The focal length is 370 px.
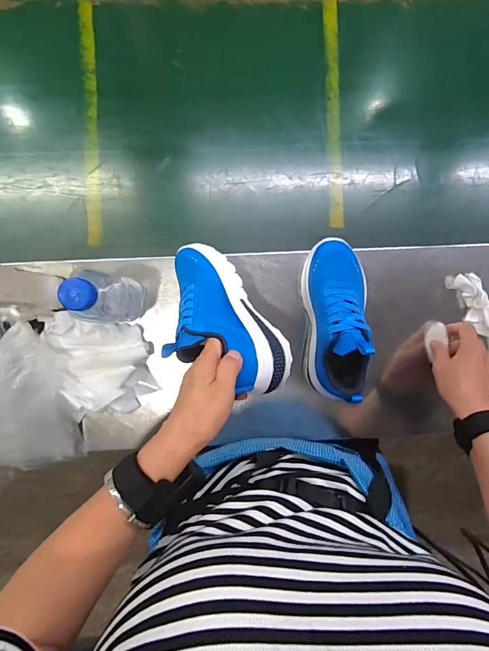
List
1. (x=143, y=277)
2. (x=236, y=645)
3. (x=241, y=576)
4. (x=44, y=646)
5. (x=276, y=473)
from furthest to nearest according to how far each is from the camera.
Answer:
(x=143, y=277) > (x=276, y=473) > (x=44, y=646) > (x=241, y=576) > (x=236, y=645)

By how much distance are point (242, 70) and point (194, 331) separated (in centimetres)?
40.6

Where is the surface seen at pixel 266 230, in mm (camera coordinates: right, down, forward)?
(32, -138, 531)

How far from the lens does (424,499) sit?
119.4cm

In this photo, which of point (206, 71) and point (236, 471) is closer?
point (236, 471)

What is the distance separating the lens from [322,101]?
1.740 ft

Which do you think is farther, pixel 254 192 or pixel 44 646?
pixel 254 192

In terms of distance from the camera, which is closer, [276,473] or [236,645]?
[236,645]

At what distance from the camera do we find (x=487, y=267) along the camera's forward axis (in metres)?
0.52

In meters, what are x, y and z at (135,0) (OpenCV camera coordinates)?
(-0.153, -0.456, 0.514)

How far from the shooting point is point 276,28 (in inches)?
20.42

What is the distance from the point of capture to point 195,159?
53.0 cm

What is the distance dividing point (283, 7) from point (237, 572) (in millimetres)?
672

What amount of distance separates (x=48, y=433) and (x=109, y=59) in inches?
20.54

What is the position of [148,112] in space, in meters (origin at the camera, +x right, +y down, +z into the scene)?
(-0.138, -0.305, 0.525)

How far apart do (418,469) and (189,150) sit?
3.932ft

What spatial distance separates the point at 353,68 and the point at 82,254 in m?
0.47

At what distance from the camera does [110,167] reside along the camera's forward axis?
0.52 m

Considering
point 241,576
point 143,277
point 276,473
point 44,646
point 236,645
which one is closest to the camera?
point 236,645

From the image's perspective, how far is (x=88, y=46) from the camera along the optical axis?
1.686ft

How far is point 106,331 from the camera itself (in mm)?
483

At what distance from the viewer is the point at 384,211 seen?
54.4cm

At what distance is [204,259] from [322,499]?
28.3 cm
